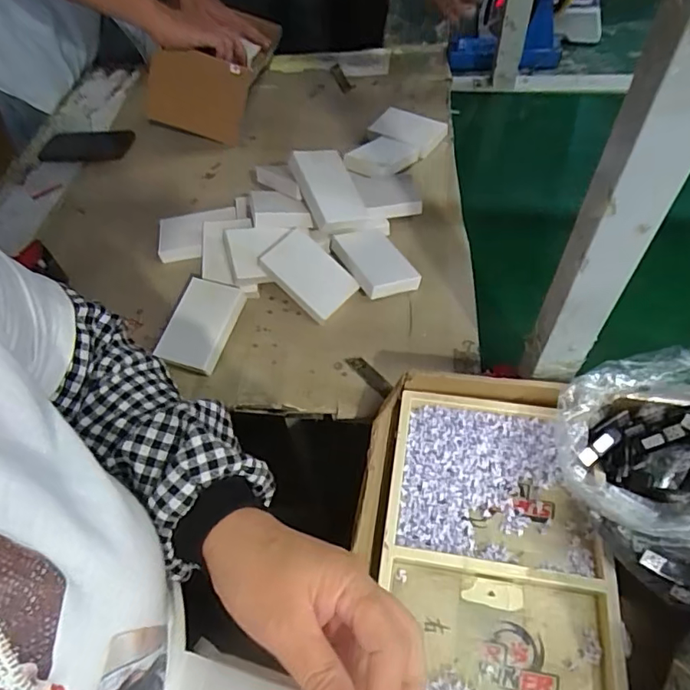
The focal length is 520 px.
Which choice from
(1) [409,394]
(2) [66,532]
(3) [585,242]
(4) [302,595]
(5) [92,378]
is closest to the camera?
(2) [66,532]

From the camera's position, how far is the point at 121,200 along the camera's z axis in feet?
2.774

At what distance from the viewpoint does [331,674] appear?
231 millimetres

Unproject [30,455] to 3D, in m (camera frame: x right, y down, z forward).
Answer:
(-0.134, 0.047, 0.223)

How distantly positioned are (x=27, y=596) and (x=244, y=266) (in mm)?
509

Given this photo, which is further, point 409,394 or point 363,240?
point 363,240

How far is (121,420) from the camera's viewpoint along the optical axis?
31.4 centimetres

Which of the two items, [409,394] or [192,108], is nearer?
[409,394]

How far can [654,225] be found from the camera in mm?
356

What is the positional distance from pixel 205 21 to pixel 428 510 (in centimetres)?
96.3

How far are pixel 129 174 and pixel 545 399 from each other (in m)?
0.762

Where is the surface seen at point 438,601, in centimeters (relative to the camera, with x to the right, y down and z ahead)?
(8.1, 22.3, 45.5)

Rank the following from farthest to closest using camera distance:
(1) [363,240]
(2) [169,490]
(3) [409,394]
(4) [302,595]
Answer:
(1) [363,240]
(3) [409,394]
(2) [169,490]
(4) [302,595]

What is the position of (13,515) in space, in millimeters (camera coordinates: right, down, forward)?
(-128, 66, 202)

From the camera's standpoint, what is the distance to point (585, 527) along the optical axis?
1.574 feet

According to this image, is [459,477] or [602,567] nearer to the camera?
[602,567]

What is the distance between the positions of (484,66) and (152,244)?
0.688m

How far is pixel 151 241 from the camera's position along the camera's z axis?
773mm

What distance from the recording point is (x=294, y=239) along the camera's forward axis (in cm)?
67.2

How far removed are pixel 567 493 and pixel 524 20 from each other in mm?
788

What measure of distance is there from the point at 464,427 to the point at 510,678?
214 mm

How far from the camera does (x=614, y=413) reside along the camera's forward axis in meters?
0.504

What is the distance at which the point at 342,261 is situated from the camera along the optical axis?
695 mm
